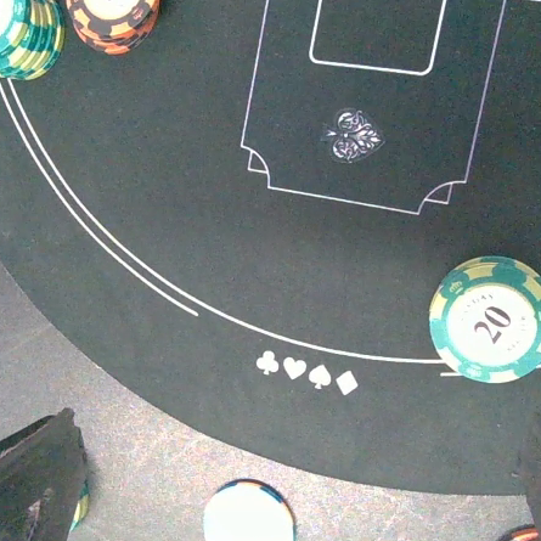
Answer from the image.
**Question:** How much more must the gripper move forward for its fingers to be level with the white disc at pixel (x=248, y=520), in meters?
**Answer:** 0.061 m

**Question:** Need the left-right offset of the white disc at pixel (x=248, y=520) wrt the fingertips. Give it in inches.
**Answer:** 0.8 in left

